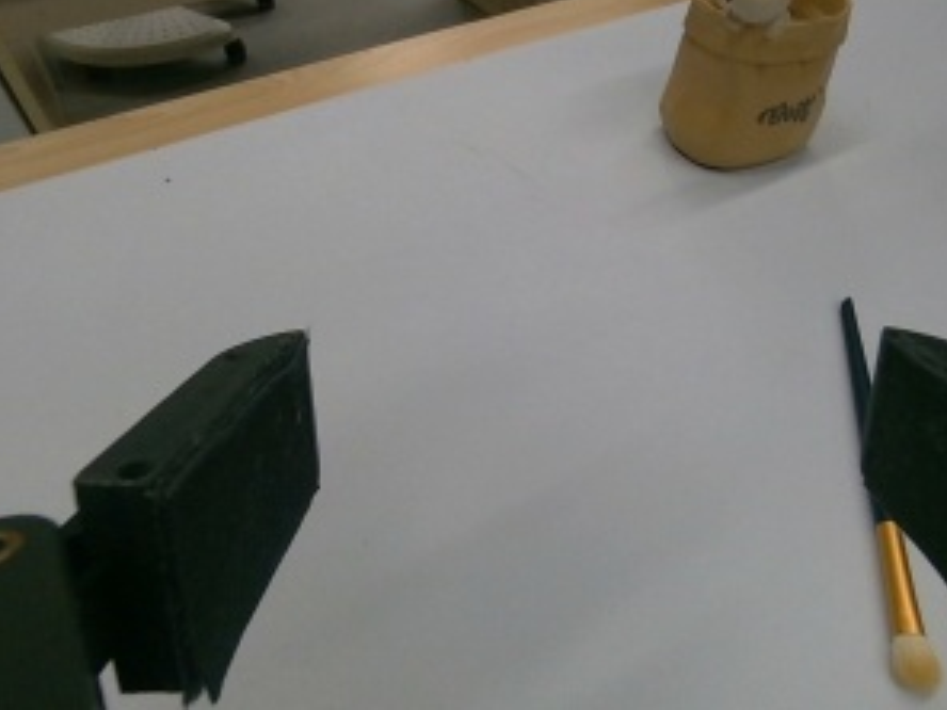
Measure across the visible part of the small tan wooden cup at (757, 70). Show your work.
True span: about 7.5 cm
Edges: (680, 48), (824, 90)
Span in pixels = sqrt((824 - 680)^2 + (90 - 48)^2) = 150 px
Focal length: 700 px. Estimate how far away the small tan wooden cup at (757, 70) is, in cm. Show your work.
Distance = focal length * true span / span in pixels = 700 * 7.5 / 150 = 35.0 cm
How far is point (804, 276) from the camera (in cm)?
31.1
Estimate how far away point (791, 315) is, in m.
0.294
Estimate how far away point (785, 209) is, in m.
0.346
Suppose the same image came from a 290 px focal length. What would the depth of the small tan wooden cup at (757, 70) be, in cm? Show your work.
Distance = focal length * true span / span in pixels = 290 * 7.5 / 150 = 14.5 cm
